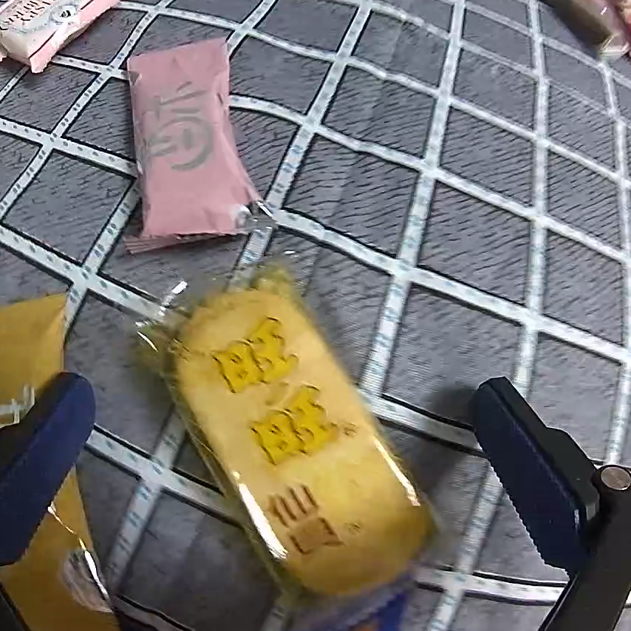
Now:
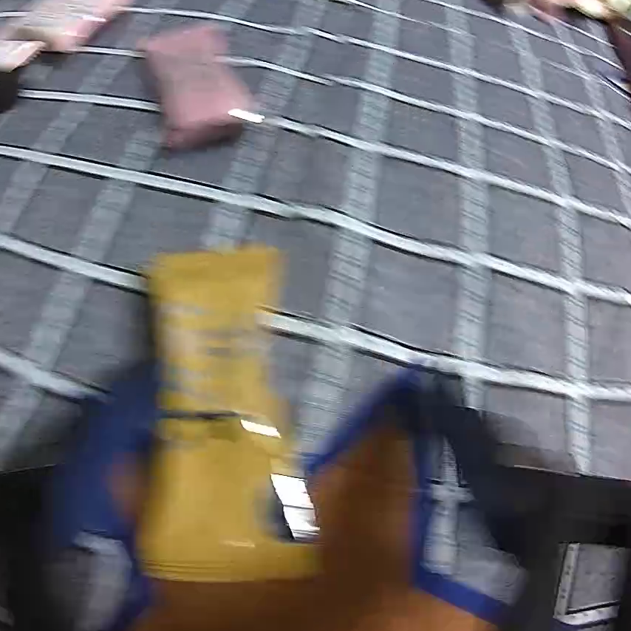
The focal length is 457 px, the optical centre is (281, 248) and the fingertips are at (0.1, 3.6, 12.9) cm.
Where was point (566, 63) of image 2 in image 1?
out of view
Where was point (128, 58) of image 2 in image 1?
[109, 80]
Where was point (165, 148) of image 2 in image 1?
[125, 243]
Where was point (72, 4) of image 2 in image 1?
[52, 0]
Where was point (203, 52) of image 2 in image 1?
[202, 87]
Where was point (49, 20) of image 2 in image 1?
[21, 21]
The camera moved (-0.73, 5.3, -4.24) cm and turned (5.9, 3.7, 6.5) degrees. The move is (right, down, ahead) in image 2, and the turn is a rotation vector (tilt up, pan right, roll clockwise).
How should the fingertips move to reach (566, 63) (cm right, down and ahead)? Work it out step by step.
In image 1: out of view, so can't triangulate
Depth ≈ 22.2 cm
Right of the camera ≈ 17.3 cm
Down from the camera ≈ -11.2 cm
From the fingertips = (right, down, depth) − fingertips = (17.3, -11.2, 22.2) − (0.1, 3.6, 12.9) = (17.2, -14.8, 9.3) cm
If I closed now, would that point be between the fingertips? no
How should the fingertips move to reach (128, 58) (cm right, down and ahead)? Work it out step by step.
In image 1: (109, 80)
Lens distortion: too large to triangulate
Depth ≈ 19.8 cm
Right of the camera ≈ -7.4 cm
Down from the camera ≈ -9.2 cm
From the fingertips = (right, down, depth) − fingertips = (-7.4, -9.2, 19.8) − (0.1, 3.6, 12.9) = (-7.5, -12.8, 6.9) cm
If I closed now, would that point be between the fingertips? no
